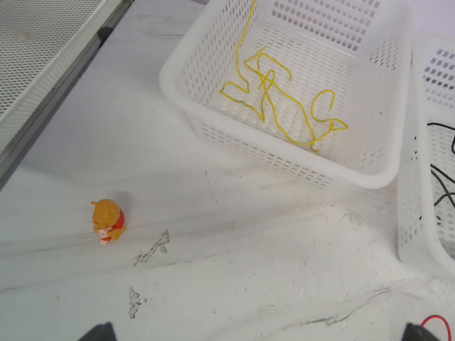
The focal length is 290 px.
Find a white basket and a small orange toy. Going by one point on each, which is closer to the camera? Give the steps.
White basket: pixel (330, 23), depth ≈ 50.2 cm
Small orange toy: pixel (109, 218), depth ≈ 28.9 cm
Depths: 28.9 < 50.2
Answer: small orange toy
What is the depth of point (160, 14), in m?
0.482
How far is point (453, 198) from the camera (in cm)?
42.3
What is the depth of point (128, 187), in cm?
34.4
